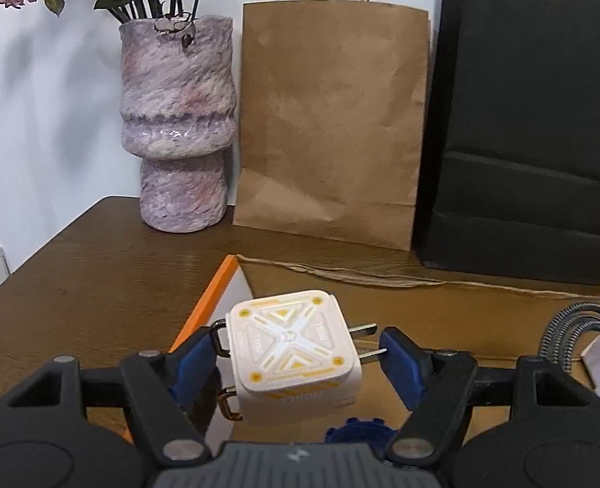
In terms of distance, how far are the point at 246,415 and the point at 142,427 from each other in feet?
0.198

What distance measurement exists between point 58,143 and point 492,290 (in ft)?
2.055

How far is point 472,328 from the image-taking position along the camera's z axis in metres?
0.276

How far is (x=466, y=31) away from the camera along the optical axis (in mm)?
298

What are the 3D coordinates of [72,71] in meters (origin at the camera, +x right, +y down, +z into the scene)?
(-0.338, -0.255, 0.472)

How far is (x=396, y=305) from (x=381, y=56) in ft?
0.836

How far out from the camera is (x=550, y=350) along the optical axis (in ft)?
0.518

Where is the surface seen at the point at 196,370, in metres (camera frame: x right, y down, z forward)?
(-0.033, 0.040, 0.117)

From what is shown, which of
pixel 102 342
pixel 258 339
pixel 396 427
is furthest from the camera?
pixel 102 342

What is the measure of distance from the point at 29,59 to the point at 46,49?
44 millimetres

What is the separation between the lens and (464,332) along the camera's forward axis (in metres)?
0.279

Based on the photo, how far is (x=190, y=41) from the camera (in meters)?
0.324

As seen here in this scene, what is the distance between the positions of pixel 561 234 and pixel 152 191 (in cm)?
46.6

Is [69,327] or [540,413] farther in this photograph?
[69,327]

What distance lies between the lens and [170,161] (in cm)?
40.0

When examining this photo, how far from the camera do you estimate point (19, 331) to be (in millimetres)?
274

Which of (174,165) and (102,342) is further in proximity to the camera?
(174,165)

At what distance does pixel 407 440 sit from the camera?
63mm

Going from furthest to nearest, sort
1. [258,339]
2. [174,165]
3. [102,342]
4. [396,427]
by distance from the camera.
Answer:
[174,165] → [102,342] → [396,427] → [258,339]

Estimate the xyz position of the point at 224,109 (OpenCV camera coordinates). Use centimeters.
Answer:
(-8.0, -14.2, 39.5)

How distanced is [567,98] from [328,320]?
0.353 m

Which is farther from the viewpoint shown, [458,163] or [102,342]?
[458,163]

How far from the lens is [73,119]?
1.669 feet
